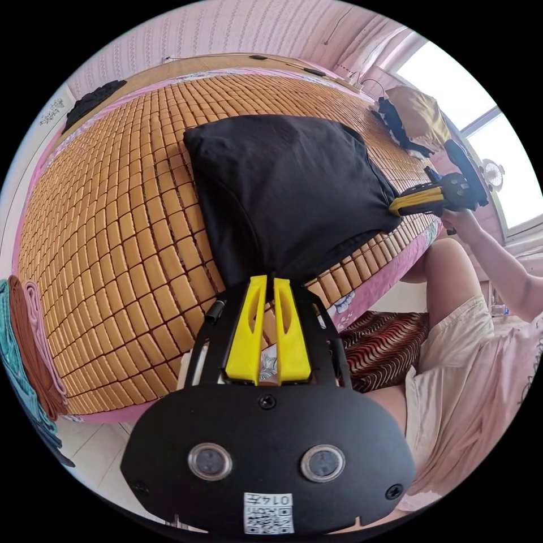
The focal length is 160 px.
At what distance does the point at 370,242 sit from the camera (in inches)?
11.30

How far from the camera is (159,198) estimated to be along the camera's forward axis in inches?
7.92

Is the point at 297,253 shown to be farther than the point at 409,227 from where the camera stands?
No

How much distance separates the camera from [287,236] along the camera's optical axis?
8.90 inches

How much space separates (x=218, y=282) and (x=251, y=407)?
183 mm

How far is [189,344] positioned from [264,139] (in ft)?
1.19

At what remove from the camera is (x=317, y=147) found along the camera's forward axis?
26.2cm

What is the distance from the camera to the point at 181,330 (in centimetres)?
18.7

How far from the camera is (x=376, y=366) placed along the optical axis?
0.31m

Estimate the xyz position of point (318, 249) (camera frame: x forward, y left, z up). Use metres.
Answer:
(0.240, -0.070, 0.042)

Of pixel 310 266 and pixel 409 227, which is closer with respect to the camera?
pixel 310 266

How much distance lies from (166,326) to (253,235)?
173 mm

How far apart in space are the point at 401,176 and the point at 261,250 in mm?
610

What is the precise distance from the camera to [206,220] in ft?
0.69

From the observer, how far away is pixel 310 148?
0.846 feet

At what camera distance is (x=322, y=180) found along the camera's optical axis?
0.26 meters

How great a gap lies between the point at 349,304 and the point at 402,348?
0.864 ft

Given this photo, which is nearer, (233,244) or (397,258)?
(233,244)

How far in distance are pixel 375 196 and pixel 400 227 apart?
0.12 meters

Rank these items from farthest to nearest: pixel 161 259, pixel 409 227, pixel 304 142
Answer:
pixel 409 227, pixel 304 142, pixel 161 259

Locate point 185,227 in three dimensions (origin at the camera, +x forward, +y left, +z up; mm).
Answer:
(207, 129, 72)

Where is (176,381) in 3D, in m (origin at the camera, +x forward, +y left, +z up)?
(0.172, 0.138, -0.148)

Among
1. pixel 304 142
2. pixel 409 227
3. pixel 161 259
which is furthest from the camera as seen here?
pixel 409 227
